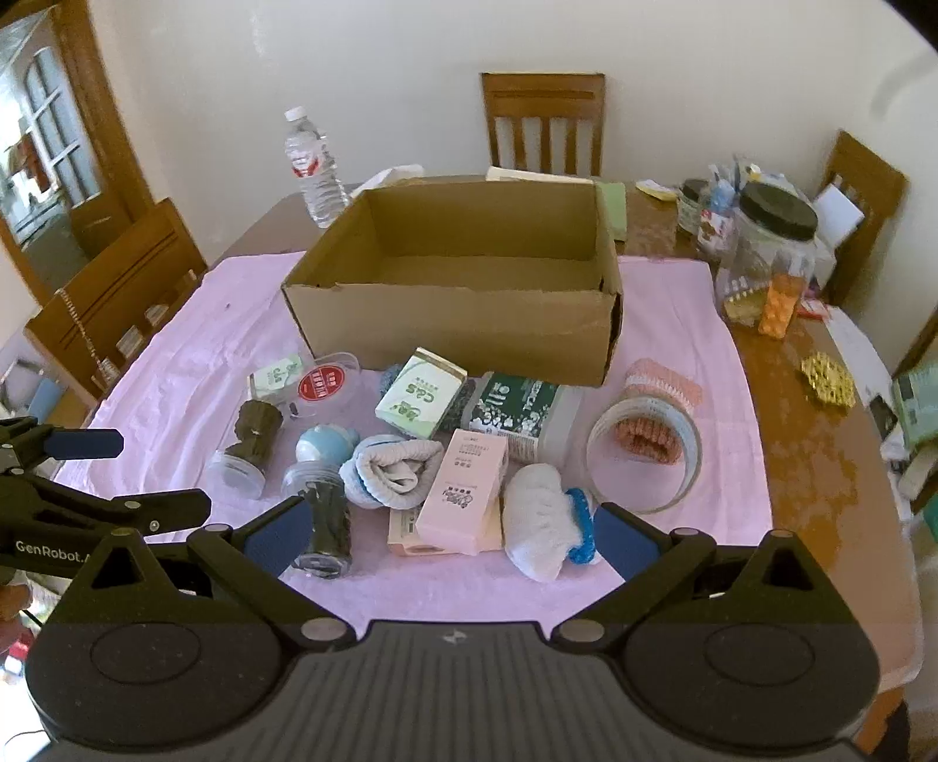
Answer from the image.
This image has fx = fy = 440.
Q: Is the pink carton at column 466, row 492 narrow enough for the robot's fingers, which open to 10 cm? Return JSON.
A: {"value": true}
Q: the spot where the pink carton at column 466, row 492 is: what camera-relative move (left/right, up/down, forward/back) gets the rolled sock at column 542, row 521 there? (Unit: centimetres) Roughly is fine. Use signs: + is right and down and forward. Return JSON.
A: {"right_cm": -5, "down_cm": -2, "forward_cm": 0}
